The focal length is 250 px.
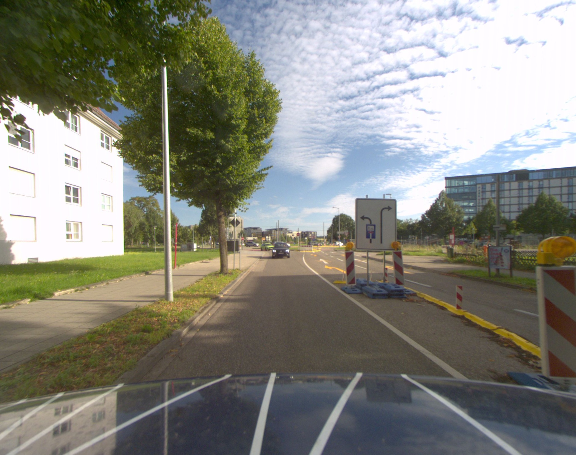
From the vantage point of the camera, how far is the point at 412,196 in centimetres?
760

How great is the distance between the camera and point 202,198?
11.5m

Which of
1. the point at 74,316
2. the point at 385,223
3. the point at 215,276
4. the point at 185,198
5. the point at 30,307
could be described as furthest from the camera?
the point at 215,276

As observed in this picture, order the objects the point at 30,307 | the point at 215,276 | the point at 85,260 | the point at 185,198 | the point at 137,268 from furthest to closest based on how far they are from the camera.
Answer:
the point at 85,260
the point at 137,268
the point at 215,276
the point at 185,198
the point at 30,307

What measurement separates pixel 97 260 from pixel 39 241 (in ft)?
10.9

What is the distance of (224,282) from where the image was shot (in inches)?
383

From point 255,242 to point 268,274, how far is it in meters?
62.8

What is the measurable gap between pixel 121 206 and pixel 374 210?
24575 millimetres

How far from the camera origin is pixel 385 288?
9.33 metres

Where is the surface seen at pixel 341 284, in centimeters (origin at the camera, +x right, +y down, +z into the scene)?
(196, 215, 951)

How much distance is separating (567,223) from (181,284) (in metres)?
83.1

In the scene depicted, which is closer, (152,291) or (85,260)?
(152,291)

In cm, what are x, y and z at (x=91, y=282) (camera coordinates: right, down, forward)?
(-691, 194, 841)

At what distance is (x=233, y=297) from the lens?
790 cm

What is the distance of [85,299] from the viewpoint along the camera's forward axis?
6.59 metres

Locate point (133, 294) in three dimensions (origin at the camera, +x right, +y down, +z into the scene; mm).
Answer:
(-4854, 2094, 7530)

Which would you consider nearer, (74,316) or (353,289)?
(74,316)

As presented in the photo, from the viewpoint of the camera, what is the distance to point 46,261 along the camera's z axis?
15386 millimetres

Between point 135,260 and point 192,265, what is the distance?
520 centimetres

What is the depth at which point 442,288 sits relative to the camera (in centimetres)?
907

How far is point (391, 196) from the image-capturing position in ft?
100

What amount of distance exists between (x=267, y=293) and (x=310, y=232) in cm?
4203

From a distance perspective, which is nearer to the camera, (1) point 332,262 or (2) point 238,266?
(2) point 238,266
